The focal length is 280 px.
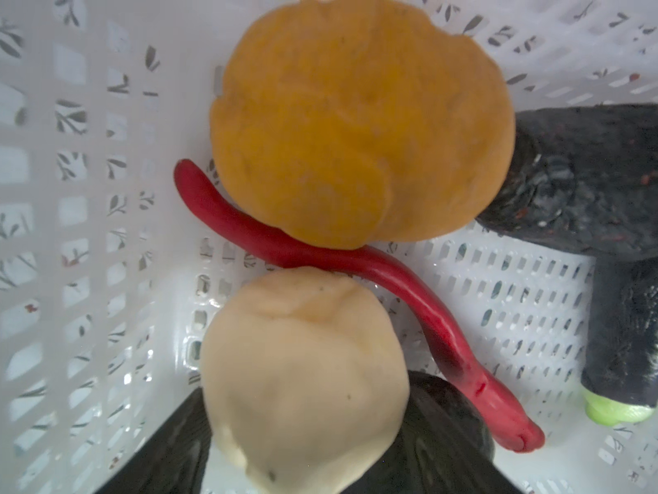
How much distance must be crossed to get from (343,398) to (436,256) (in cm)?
9.4

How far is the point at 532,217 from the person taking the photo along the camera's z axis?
99 millimetres

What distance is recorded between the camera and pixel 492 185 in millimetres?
76

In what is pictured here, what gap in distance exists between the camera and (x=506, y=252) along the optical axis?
6.15 inches

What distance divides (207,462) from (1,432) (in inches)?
2.04

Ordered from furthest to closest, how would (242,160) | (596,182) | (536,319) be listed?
(536,319) > (596,182) > (242,160)

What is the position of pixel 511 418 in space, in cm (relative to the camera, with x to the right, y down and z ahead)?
(9.9, 8.8, 16.0)

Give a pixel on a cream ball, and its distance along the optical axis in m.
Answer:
(303, 342), 0.077 m

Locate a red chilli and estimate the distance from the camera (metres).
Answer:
(406, 282), 0.121 metres

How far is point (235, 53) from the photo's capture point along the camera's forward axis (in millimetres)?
65

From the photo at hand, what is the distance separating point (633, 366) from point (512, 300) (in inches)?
2.43

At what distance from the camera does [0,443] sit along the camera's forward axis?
61mm

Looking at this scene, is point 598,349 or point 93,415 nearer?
point 93,415

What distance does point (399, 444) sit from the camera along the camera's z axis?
0.090 metres

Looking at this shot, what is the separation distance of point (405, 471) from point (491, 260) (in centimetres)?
11.0

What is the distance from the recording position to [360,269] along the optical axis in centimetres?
11.4

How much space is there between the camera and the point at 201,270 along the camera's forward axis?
0.394 ft

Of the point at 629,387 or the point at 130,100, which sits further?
the point at 629,387

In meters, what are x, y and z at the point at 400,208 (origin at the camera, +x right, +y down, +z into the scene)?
(0.017, -0.009, 0.070)
